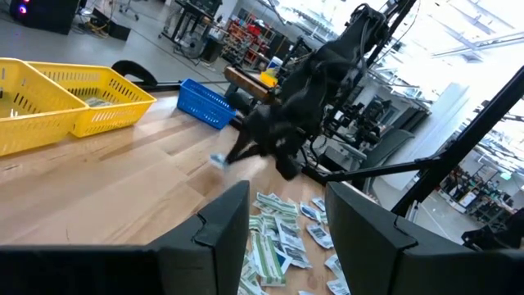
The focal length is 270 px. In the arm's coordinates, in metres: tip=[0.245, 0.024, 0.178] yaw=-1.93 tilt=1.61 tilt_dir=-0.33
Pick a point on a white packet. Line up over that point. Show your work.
White packet: pixel (321, 236)
Going straight down, the gripper lands: below the picture
Offset right in the picture ≈ 0.213 m
Offset up in the picture ≈ 0.329 m
Picture right, in the arm's axes = (cos(yaw), sin(yaw)) = (cos(-1.93), sin(-1.93)) = (-0.352, -0.936)
Picture up, in the arm's axes = (-sin(yaw), cos(yaw)) = (0.936, -0.352)
Move = offset right · picture right + offset up · picture up = 0.213 · (-0.352, -0.936) + 0.329 · (0.936, -0.352) = (0.233, -0.315) m
Goal = tip + move = (0.245, 0.024) + (0.233, -0.315) = (0.478, -0.291) m
Length of the move = √(0.233² + (-0.315)²) = 0.392 m
Already lined up (within 0.02 m)? 0.392 ≥ 0.02, so no
